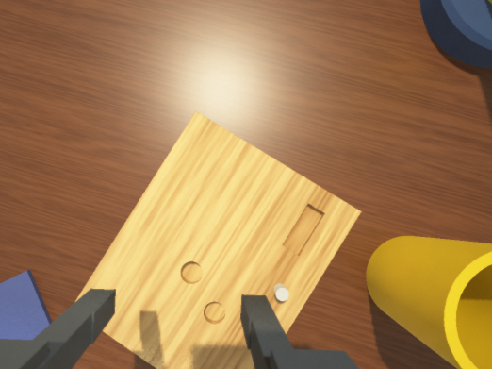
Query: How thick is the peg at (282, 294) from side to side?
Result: 0.8 cm
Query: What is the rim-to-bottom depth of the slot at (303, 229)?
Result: 0.4 cm
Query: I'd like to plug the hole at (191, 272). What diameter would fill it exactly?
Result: 1.4 cm
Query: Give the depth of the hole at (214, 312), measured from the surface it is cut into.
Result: 0.6 cm
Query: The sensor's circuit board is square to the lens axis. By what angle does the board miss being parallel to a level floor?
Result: 5 degrees
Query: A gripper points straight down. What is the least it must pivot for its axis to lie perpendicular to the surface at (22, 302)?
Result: 0 degrees
